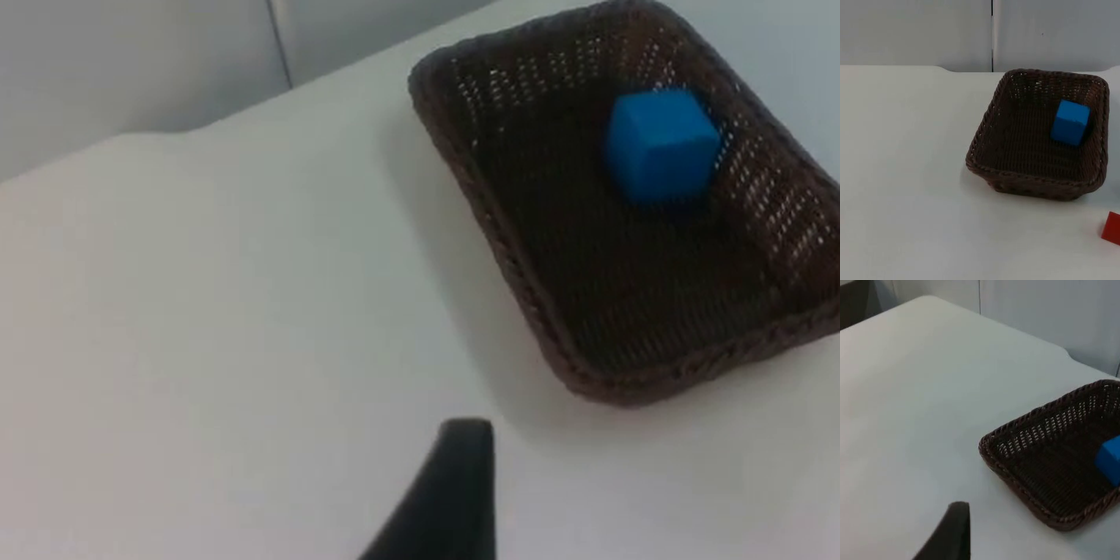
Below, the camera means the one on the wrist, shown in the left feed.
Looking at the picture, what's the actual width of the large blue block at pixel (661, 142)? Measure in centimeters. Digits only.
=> 7.5
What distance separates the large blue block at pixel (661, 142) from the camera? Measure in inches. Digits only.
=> 22.3
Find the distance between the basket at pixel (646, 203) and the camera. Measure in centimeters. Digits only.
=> 60.3
